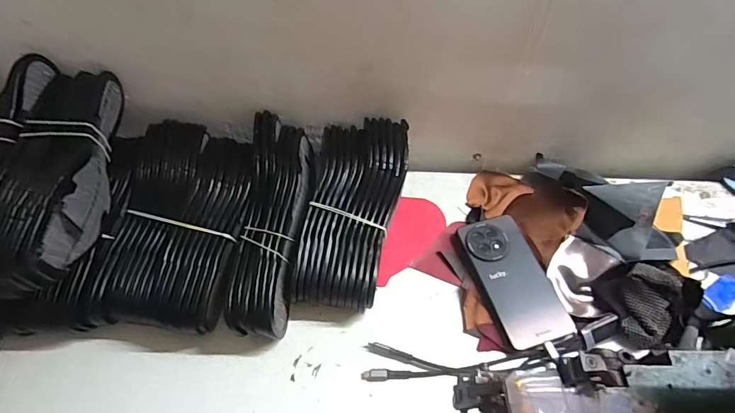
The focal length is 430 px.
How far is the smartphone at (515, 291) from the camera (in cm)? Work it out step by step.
Edges: (482, 221), (543, 344)
Physical span parallel to the image plane ≈ 16.4 cm
Apparent span = √((543 - 482)² + (344 - 221)²) = 137 px
Depth = focal length × physical span / apparent span = 430 × 16.4 / 137 = 51.5 cm
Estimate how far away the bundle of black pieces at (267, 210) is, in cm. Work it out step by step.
Edges: (277, 115), (242, 335)
Physical span parallel to the image plane ≈ 26.5 cm
Apparent span = √((277 - 242)² + (335 - 115)²) = 223 px
Depth = focal length × physical span / apparent span = 430 × 26.5 / 223 = 51.1 cm
